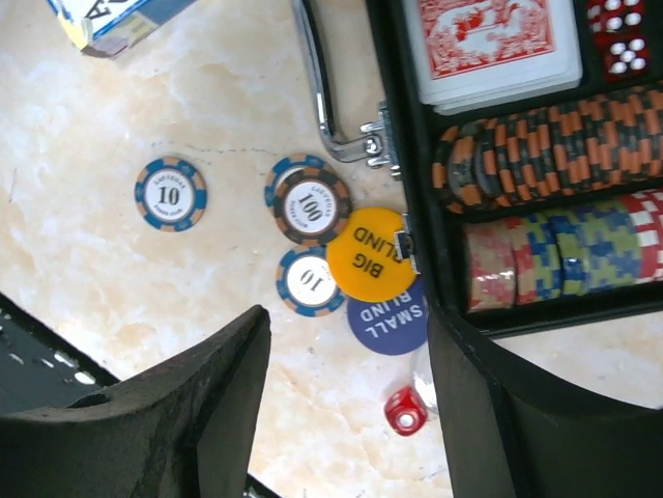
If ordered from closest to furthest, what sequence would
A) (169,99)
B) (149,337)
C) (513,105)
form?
(513,105) < (169,99) < (149,337)

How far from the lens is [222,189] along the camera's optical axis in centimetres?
24.4

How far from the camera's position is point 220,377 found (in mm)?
95

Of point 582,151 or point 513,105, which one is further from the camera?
point 513,105

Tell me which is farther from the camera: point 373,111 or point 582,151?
point 373,111

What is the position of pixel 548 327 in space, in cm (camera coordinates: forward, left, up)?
(19.1, -9.6, -3.5)

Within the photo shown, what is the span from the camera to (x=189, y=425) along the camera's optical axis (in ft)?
0.257

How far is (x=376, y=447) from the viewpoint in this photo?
9.87 inches

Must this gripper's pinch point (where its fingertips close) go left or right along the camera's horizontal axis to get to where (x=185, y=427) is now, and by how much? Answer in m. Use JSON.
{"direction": "left", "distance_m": 0.031}

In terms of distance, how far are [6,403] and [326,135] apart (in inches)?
9.90

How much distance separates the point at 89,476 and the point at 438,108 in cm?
18.4

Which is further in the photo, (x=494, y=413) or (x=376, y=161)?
(x=376, y=161)

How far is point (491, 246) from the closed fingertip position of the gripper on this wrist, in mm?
73

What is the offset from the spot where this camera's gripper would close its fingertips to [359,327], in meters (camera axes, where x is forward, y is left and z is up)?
(0.090, -0.009, -0.020)

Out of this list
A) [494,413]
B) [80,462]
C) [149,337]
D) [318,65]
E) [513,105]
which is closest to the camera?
[80,462]

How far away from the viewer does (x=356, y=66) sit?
0.733ft

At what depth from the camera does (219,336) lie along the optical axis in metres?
0.115

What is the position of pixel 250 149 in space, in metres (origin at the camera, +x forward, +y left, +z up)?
(0.239, 0.042, 0.052)

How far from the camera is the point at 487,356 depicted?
9.6cm

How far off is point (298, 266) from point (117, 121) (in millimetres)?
125

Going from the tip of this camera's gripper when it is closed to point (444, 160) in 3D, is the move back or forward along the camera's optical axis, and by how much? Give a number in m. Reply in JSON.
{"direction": "forward", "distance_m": 0.037}

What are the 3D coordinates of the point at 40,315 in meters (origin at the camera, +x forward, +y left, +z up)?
(0.272, 0.170, -0.039)

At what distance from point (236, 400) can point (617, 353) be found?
0.208m

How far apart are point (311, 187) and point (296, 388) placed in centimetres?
11.2

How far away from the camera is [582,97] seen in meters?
0.185

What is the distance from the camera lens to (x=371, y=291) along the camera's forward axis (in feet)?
0.750

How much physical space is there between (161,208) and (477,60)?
17.5 cm
